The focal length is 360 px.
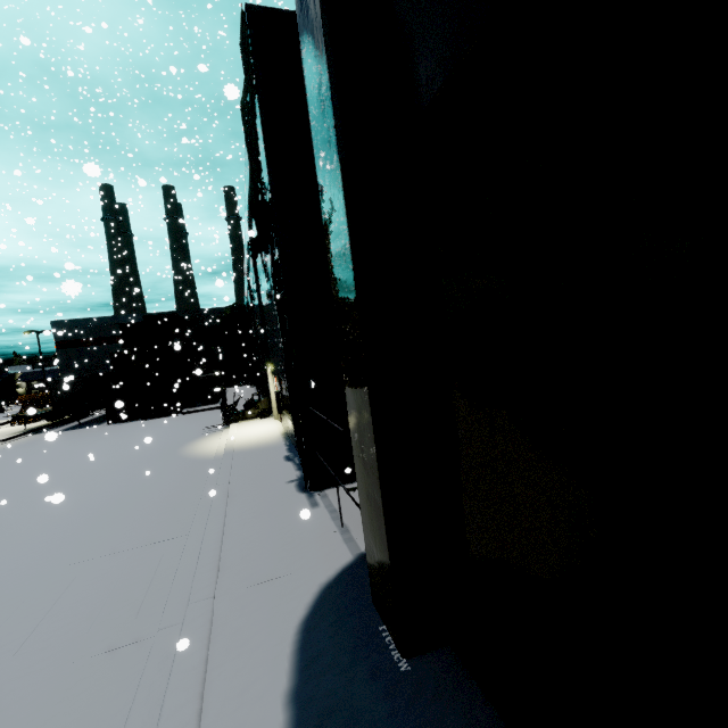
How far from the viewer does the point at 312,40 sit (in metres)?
3.76

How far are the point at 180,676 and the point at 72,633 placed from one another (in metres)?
2.59

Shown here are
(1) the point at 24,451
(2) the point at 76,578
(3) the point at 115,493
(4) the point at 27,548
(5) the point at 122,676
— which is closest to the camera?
(5) the point at 122,676

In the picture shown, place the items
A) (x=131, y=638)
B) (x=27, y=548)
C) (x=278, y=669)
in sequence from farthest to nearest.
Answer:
(x=27, y=548)
(x=131, y=638)
(x=278, y=669)

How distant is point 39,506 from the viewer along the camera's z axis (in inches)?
420

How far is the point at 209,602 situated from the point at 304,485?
13.5 ft

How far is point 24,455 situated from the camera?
19359 mm

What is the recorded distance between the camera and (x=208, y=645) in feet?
13.6

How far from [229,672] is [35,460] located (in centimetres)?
2025

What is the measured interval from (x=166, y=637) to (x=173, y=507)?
17.0ft

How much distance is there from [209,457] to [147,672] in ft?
34.0

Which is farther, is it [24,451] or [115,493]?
[24,451]

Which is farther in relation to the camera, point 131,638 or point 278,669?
point 131,638

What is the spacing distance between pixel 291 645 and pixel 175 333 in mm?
49847

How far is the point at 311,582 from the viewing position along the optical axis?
5.07m

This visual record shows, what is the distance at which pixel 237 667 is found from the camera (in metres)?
3.81

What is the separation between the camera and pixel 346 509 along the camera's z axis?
7301 mm

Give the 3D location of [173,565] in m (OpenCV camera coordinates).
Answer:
(-3.40, 3.60, 6.50)

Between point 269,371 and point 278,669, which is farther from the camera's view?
point 269,371

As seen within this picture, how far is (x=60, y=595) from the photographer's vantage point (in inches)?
237

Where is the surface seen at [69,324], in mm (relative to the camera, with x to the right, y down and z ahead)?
(-35190, -4697, 43562)

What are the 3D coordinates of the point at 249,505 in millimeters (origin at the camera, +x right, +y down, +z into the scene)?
(-2542, 3149, 8094)

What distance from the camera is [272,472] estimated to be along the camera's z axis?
1024cm
